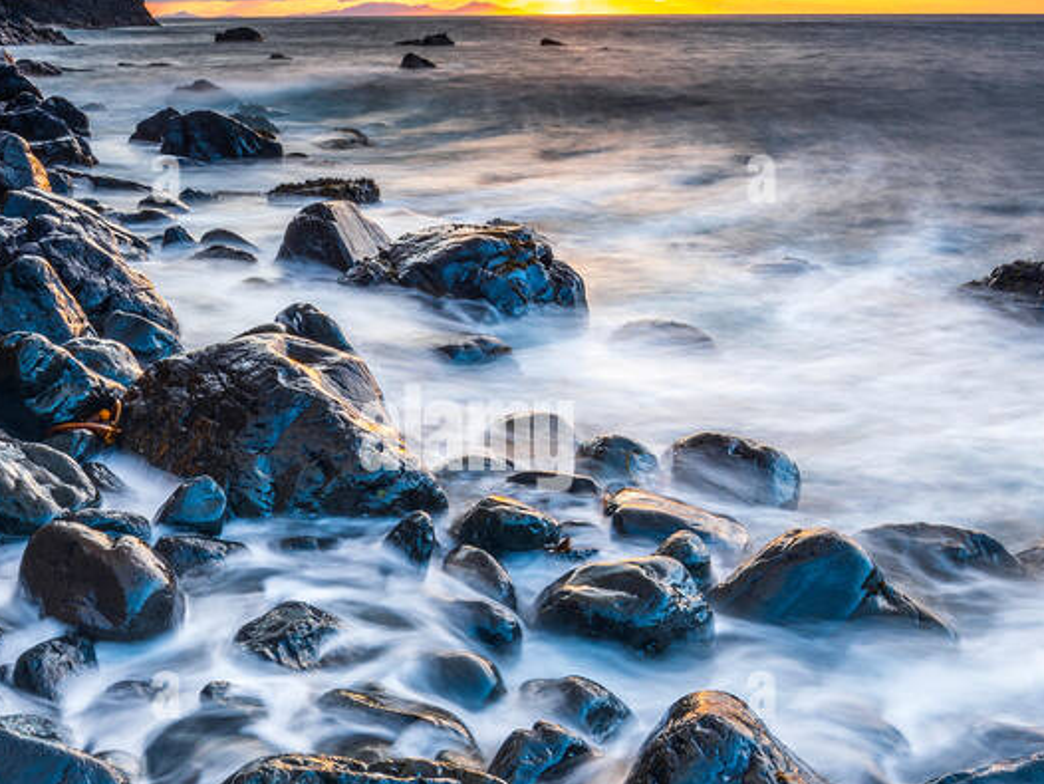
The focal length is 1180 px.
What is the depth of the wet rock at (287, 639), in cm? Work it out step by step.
Edges: (240, 627), (319, 666)
Physical size ≈ 30.5 cm
Apparent size = √((319 − 240)² + (666 − 627)²) = 88 px
Distance = focal length × physical size ÷ apparent size = 1180 × 30.5 ÷ 88 = 409.0 cm
